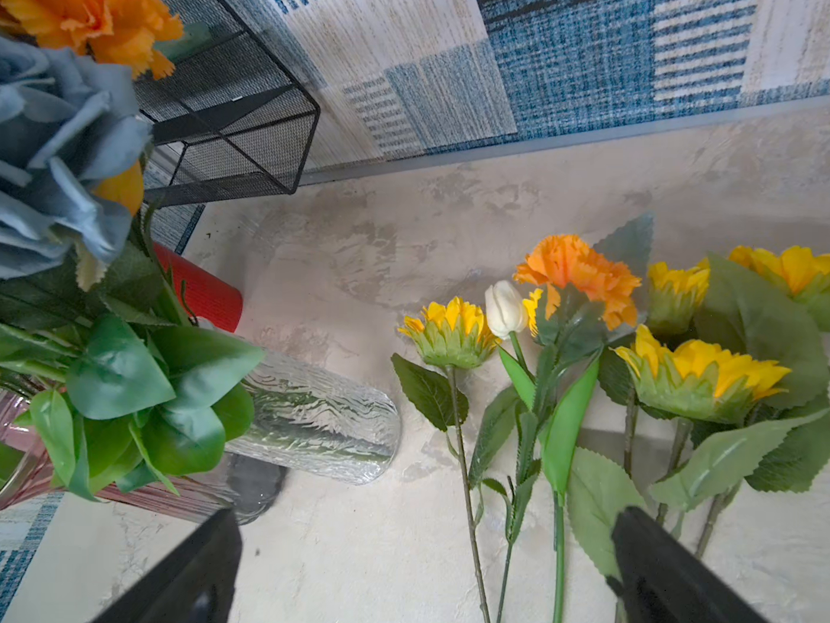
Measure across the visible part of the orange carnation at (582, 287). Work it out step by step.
True size ≈ 7.5 cm
Edge pixels: (528, 255), (636, 319)
Size in the image = √((636 - 528)² + (319 - 255)²) = 126 px
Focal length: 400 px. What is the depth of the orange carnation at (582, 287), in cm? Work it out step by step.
Depth = focal length × true size / size in the image = 400 × 7.5 / 126 = 23.8 cm
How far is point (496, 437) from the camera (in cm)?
30.1
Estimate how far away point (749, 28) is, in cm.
32.0
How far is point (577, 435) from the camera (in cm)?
29.0
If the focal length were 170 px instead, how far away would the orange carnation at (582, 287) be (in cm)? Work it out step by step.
Depth = focal length × true size / size in the image = 170 × 7.5 / 126 = 10.1 cm
